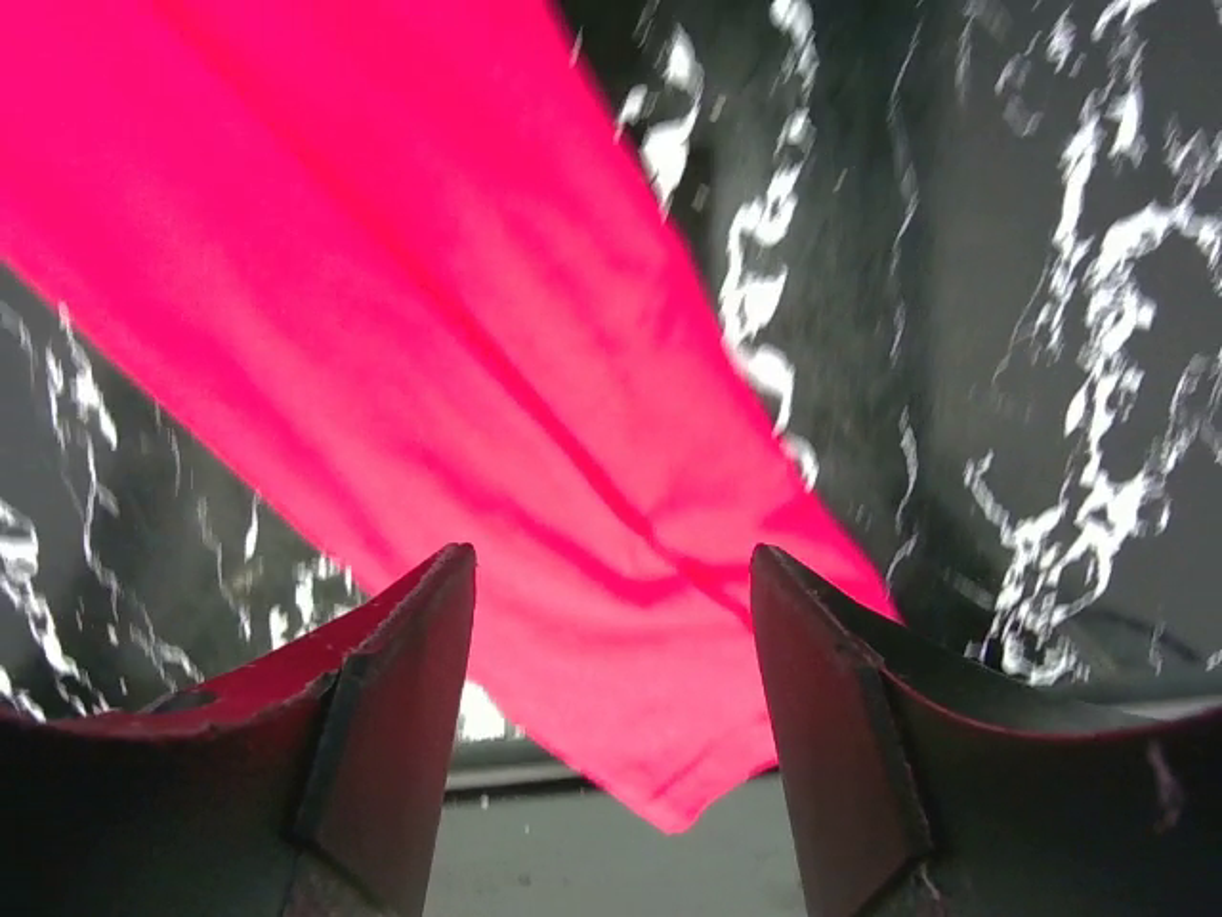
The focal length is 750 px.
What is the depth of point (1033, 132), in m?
0.255
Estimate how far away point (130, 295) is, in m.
0.270
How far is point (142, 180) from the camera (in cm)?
25.2
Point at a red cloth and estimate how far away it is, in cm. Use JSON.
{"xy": [363, 234], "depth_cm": 26.1}
